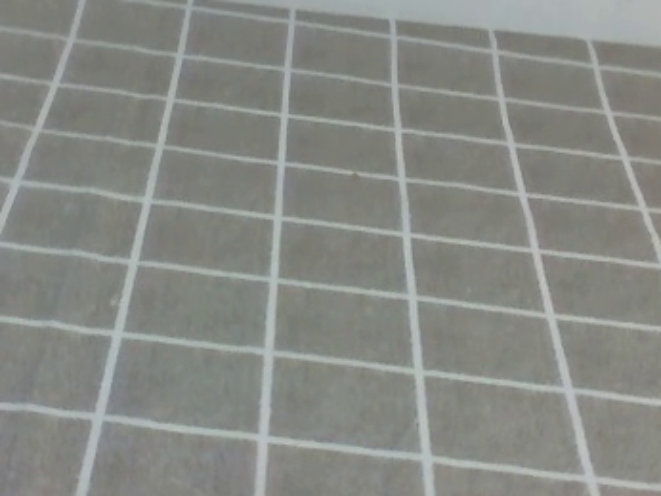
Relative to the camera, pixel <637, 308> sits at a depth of 425 millimetres.
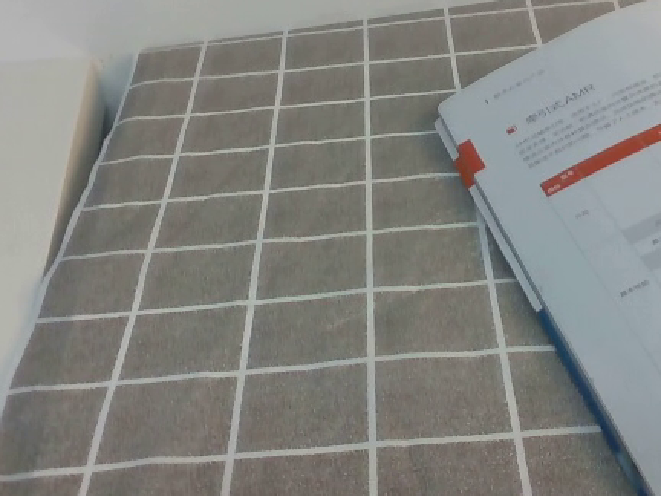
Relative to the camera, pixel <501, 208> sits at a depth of 398 millimetres.
